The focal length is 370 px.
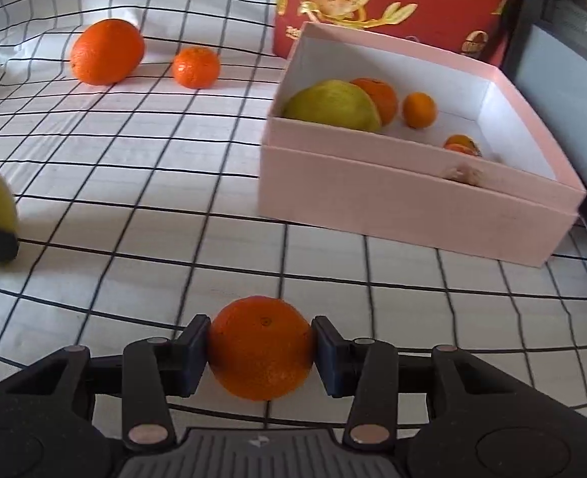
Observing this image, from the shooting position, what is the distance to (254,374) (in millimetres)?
111

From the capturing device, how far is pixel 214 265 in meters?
0.199

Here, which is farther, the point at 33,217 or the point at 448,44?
the point at 448,44

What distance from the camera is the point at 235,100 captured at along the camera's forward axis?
32.3 centimetres

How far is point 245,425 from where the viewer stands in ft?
0.473

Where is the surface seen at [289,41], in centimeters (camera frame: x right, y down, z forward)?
(0.0, -22.0, 38.1)

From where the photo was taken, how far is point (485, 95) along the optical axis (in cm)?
32.7

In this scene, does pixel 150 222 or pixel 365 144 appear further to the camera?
pixel 150 222

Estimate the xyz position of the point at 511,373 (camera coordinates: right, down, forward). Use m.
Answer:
(0.119, 0.072, 0.170)

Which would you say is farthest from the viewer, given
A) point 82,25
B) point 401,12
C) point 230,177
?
point 82,25

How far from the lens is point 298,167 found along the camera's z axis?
19.6 centimetres

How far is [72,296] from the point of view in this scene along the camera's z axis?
173 mm

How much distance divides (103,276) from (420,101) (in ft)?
0.926

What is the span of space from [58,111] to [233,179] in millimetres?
208

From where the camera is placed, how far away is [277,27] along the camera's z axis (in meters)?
0.383

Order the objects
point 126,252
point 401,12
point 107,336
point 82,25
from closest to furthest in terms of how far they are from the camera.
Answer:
1. point 107,336
2. point 126,252
3. point 401,12
4. point 82,25

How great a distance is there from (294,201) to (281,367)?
0.119 meters

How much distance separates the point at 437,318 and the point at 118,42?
35.3 centimetres

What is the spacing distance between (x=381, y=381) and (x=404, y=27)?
1.112ft

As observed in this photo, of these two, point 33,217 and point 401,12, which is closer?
point 33,217

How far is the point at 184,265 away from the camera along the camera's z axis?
0.645 feet

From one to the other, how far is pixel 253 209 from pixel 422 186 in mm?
102

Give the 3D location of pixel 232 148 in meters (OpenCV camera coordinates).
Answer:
(-0.045, -0.068, 0.272)
